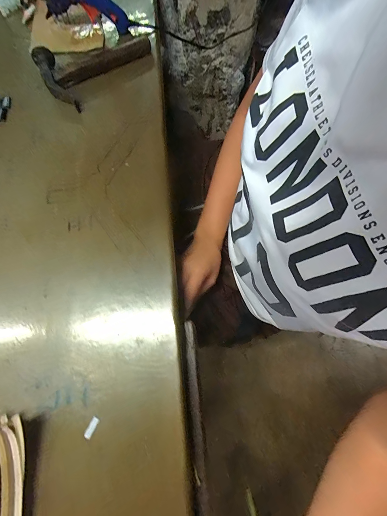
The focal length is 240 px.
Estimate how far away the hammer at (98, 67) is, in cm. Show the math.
Opposite edges: (31, 58), (151, 45)
True size parallel to the image plane ≈ 19.8 cm
Size in pixels = √((151 - 31)² + (58 - 45)²) = 121 px
Depth = focal length × true size / size in pixels = 240 × 19.8 / 121 = 39.3 cm
